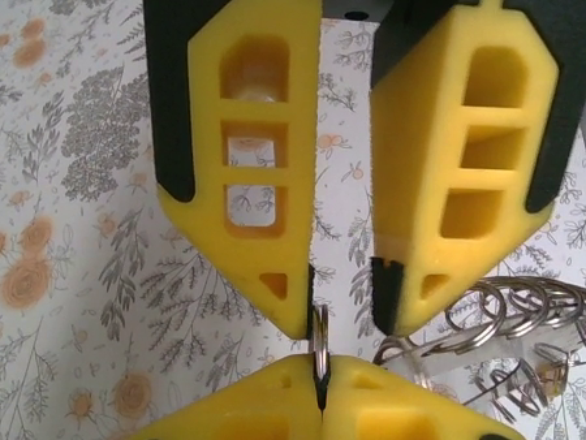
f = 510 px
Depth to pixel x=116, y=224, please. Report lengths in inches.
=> 16.6 in
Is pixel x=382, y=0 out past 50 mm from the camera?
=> yes
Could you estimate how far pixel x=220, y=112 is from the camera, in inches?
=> 3.1 in
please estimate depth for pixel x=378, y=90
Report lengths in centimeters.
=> 11.7 cm
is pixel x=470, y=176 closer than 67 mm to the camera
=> no
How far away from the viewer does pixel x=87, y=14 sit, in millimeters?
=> 566 mm
